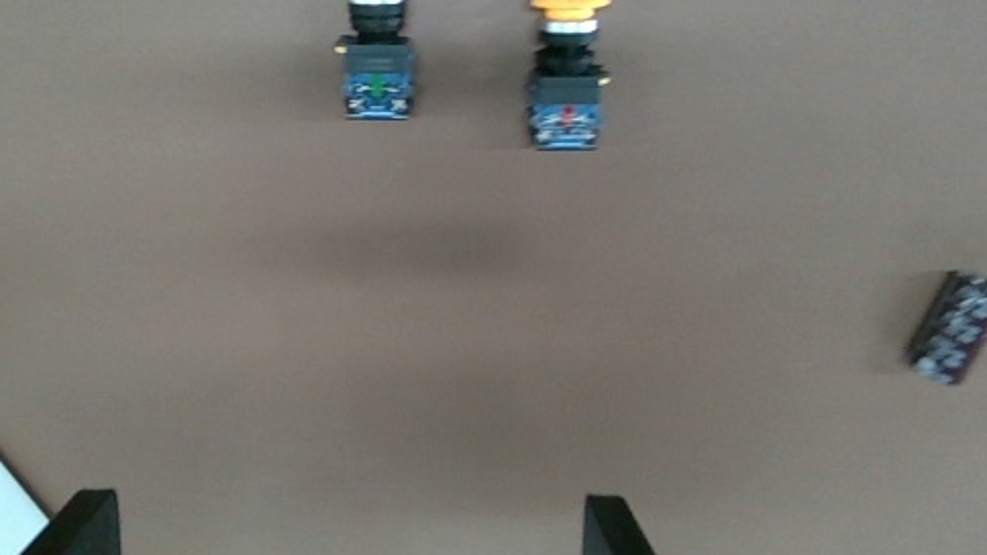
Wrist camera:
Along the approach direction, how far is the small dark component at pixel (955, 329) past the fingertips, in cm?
27.9 cm.

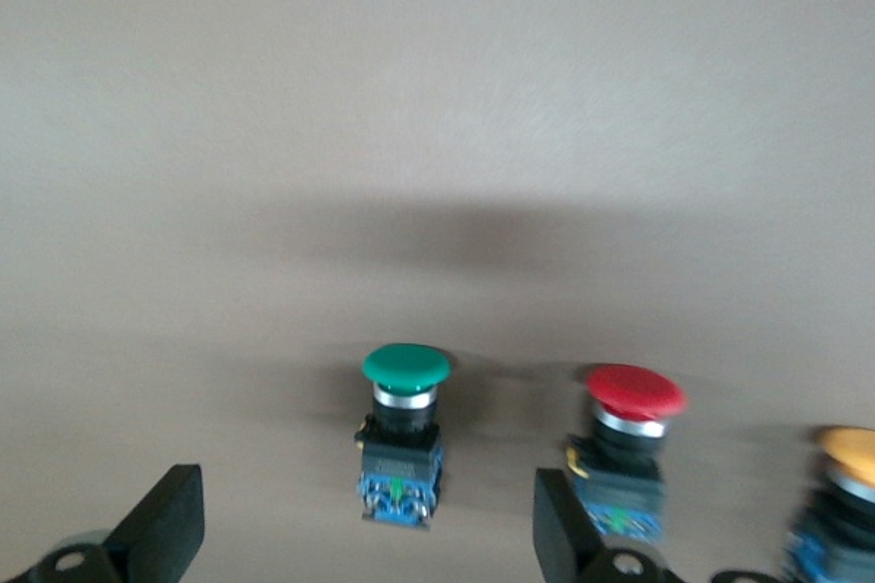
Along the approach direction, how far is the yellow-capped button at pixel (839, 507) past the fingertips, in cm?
6.5 cm.

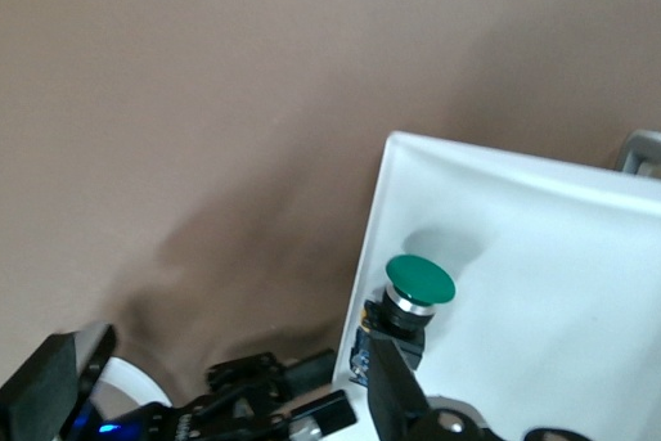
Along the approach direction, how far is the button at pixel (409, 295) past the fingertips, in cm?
9.4 cm.

